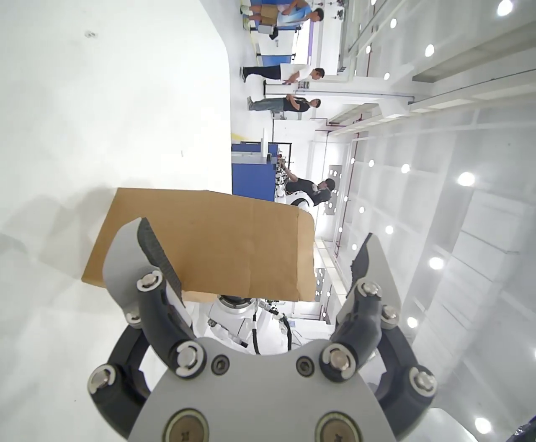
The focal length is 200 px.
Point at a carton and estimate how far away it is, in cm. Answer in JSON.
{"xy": [209, 238], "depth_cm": 14.6}
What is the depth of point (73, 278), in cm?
13.1
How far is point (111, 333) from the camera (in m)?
0.17
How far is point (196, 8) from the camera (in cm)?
27.8
